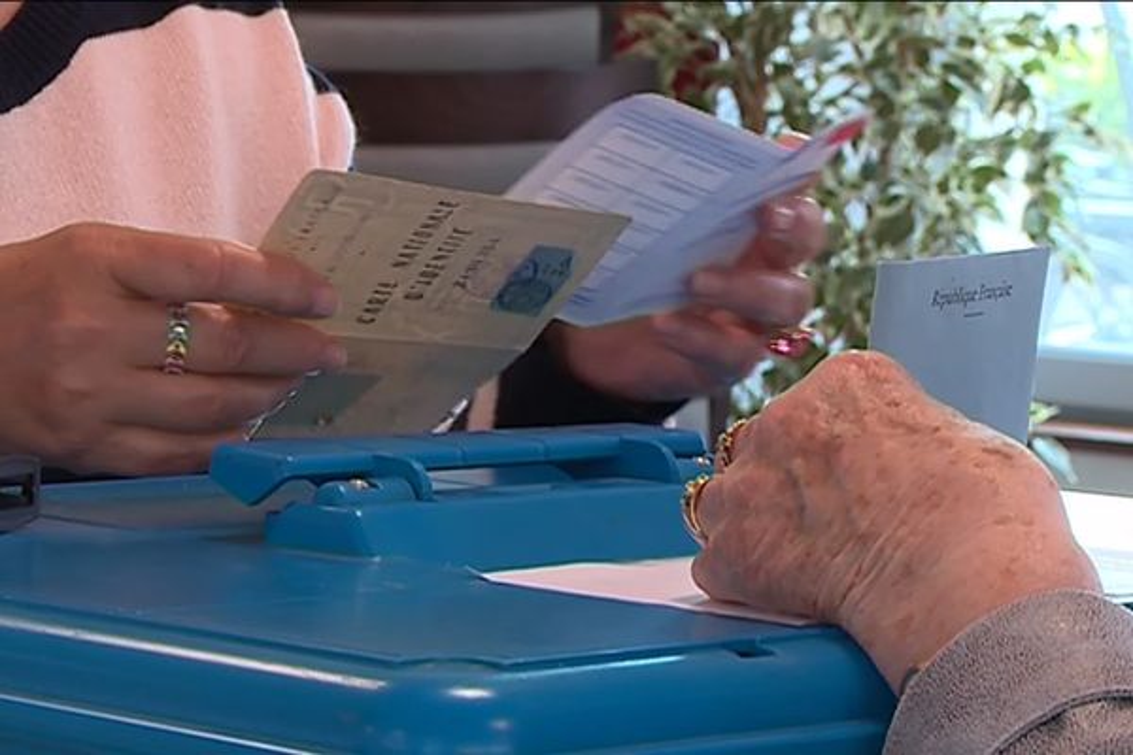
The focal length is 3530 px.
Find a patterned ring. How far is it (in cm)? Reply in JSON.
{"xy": [176, 340], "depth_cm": 105.5}
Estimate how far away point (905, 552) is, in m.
0.839
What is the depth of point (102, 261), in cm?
104.0
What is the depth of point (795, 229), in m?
1.211
